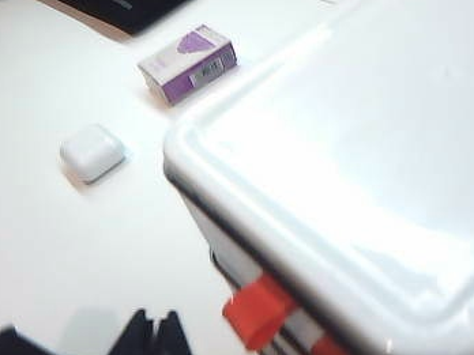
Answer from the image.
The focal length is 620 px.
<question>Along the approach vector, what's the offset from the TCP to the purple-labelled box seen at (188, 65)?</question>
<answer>About 39.5 cm</answer>
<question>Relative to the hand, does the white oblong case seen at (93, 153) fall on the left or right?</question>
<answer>Left</answer>
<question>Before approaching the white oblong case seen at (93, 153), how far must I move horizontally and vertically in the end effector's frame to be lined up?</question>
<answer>Left: 9.4 cm, then down: 20.8 cm</answer>
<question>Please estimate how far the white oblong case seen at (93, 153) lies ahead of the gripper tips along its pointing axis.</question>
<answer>About 32.3 cm</answer>
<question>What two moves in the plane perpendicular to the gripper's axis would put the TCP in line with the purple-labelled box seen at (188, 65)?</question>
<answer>Left: 2.3 cm, then down: 16.9 cm</answer>
